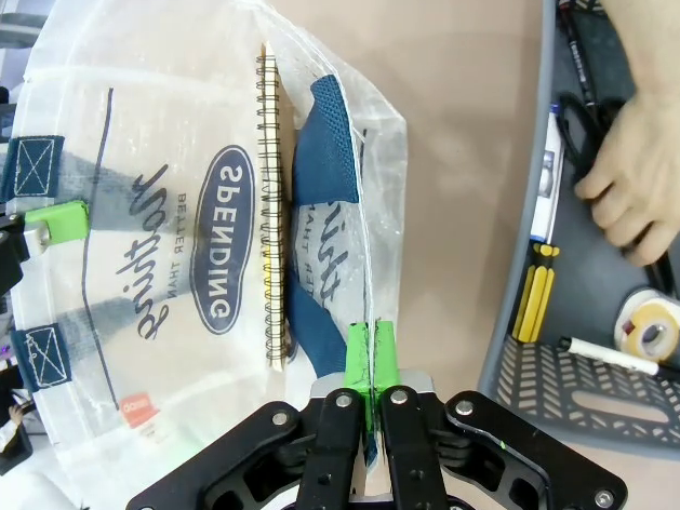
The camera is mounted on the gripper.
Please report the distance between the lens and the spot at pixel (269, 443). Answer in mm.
88 millimetres.
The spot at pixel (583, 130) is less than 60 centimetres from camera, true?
Yes.
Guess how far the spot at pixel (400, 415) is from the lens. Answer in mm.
95 millimetres.
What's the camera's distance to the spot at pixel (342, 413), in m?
0.098 metres.
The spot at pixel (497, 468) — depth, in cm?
8.4 centimetres.
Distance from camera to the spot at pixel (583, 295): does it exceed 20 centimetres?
Yes.
